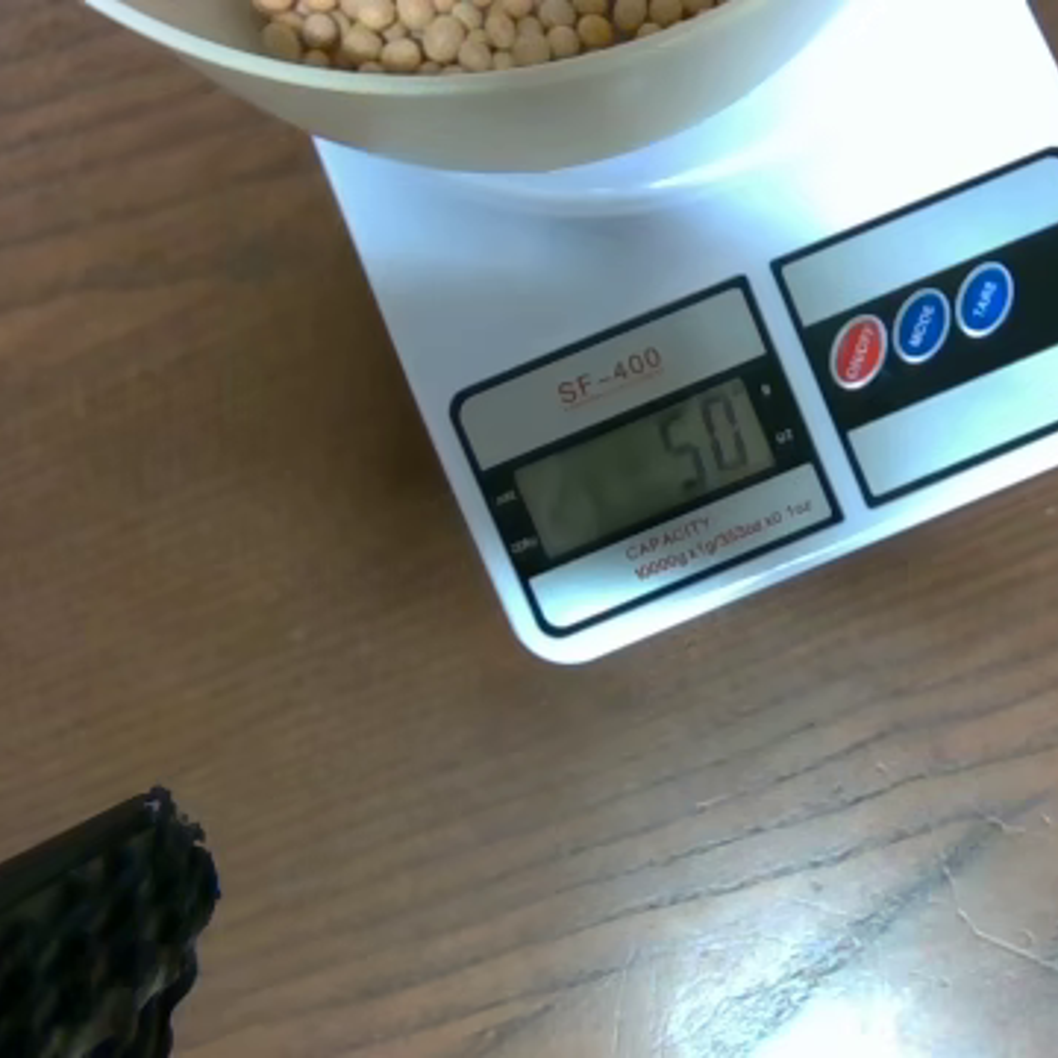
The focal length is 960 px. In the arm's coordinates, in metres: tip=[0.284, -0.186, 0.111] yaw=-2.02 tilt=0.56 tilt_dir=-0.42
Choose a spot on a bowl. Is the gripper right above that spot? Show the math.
Bowl: at (553, 116)
Going straight down, the gripper lands at: (662, 738)
Error right in the image ~ -0.015 m
Error up in the image ~ 0.094 m
Image right, in the arm's axes = (cos(yaw), sin(yaw)) = (cos(-2.02), sin(-2.02)) = (-0.434, -0.901)
Image up, in the arm's axes = (-sin(yaw), cos(yaw)) = (0.901, -0.434)
Move = error right * image right + error up * image up = -0.015 * (-0.434, -0.901) + 0.094 * (0.901, -0.434) = (0.091, -0.027) m
Goal = tip + move = (0.284, -0.186) + (0.091, -0.027) = (0.375, -0.213) m
Distance to move = sqrt(0.091**2 + (-0.027)**2) = 0.095 m
Lined up (within 0.02 m)? 0.095 >= 0.02, so no
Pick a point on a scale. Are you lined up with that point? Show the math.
Scale: at (762, 333)
Going straight down, the gripper lands at: (662, 738)
Error right in the image ~ 0.020 m
Error up in the image ~ 0.085 m
Image right, in the arm's axes = (cos(yaw), sin(yaw)) = (cos(-2.02), sin(-2.02)) = (-0.434, -0.901)
Image up, in the arm's axes = (-sin(yaw), cos(yaw)) = (0.901, -0.434)
Move = error right * image right + error up * image up = 0.020 * (-0.434, -0.901) + 0.085 * (0.901, -0.434) = (0.068, -0.055) m
Goal = tip + move = (0.284, -0.186) + (0.068, -0.055) = (0.352, -0.241) m
Distance to move = sqrt(0.068**2 + (-0.055)**2) = 0.087 m
Lined up (within 0.02 m)? 0.087 >= 0.02, so no
